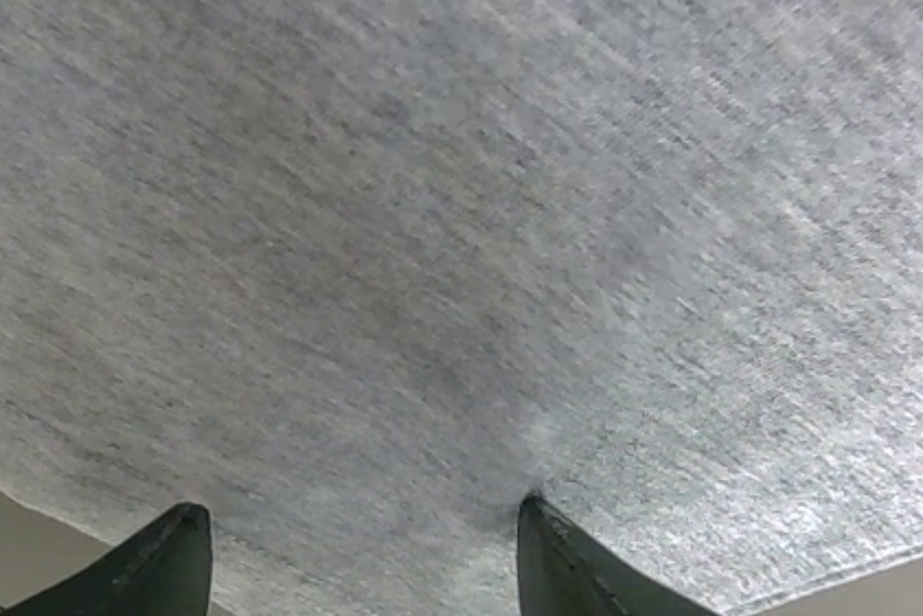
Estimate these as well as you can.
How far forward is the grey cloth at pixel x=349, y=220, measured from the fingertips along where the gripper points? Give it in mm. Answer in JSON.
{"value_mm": 8}

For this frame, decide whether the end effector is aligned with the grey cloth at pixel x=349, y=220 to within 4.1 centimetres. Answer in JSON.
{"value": false}

